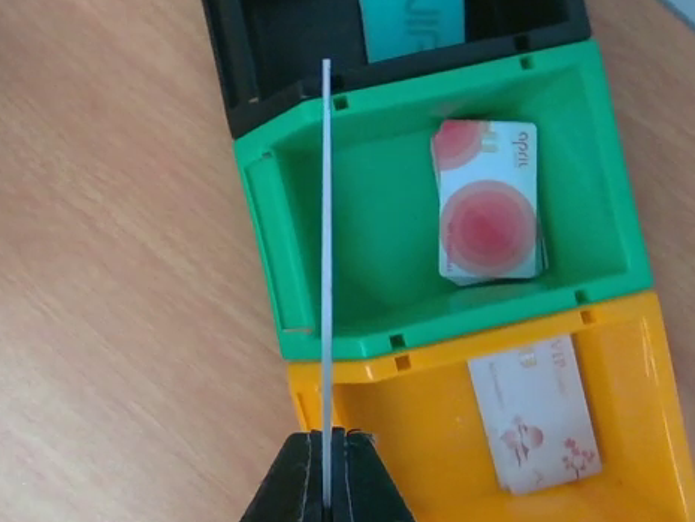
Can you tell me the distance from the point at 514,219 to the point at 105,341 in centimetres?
24.3

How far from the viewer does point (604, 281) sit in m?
0.276

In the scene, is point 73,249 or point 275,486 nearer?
point 275,486

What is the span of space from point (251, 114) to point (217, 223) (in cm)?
7.4

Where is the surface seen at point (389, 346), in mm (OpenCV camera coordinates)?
(19, 39, 270)

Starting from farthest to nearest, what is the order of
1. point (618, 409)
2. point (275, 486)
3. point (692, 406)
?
point (692, 406) > point (618, 409) > point (275, 486)

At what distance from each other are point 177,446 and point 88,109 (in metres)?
0.203

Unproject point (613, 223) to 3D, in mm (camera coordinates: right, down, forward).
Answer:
(125, -18, 280)

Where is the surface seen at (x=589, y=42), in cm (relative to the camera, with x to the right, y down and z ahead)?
(11.2, -10.1, 27.5)

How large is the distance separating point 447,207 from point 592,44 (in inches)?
4.17

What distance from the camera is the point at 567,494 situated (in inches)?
12.99

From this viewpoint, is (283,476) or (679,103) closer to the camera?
(283,476)

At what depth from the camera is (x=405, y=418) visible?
0.346 meters

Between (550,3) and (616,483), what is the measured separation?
25.4 centimetres

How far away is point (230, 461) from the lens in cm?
34.1

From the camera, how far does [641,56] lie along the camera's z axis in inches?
14.25

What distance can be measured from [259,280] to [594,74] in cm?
20.4

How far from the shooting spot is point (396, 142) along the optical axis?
346 millimetres

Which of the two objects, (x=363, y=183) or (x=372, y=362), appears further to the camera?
(x=363, y=183)

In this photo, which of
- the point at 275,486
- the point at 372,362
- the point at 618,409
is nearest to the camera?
the point at 275,486

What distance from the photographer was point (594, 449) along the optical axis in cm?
34.0

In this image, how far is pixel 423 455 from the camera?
0.347 meters

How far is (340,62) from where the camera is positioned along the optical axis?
342mm
